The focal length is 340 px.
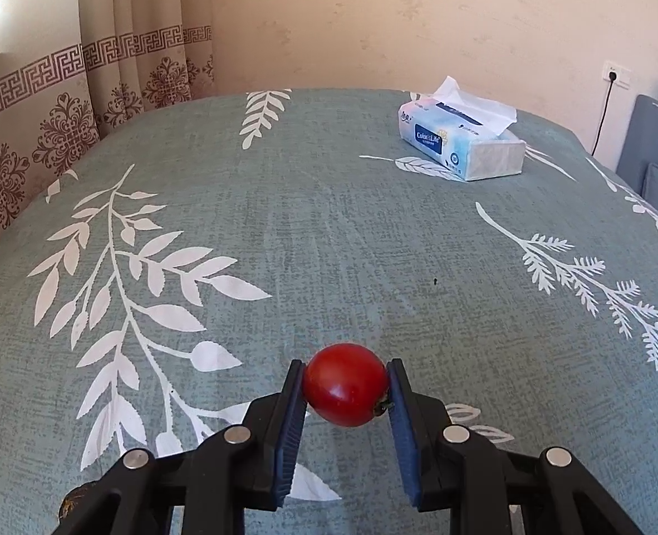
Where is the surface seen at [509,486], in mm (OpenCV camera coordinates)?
(40, 49, 57)

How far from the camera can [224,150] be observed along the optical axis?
0.36 metres

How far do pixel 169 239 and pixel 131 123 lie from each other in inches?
13.27

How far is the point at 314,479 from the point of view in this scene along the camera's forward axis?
12.3cm

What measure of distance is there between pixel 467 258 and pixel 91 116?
565 millimetres

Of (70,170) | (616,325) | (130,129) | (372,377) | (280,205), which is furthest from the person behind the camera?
(130,129)

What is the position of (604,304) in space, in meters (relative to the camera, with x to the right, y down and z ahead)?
(0.201, 0.024, 0.191)

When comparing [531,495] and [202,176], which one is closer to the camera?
[531,495]

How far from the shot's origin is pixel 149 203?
27.7cm

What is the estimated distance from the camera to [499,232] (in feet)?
0.81

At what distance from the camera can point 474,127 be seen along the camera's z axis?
0.984 feet

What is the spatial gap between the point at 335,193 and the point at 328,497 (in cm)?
22.8

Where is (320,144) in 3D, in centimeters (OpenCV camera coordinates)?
(-1.0, -13.4, 35.9)

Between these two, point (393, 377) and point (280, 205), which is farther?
point (280, 205)

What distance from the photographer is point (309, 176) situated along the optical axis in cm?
30.4

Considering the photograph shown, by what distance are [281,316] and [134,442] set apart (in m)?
0.11

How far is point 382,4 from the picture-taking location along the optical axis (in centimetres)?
81.9

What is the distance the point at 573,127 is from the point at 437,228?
1.30 metres

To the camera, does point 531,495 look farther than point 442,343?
No

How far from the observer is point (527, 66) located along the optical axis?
91.1 centimetres

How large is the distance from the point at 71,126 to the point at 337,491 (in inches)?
22.21

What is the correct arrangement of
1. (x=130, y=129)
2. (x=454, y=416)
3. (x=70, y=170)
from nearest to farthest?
(x=454, y=416)
(x=70, y=170)
(x=130, y=129)

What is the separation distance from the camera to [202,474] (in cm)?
6.2
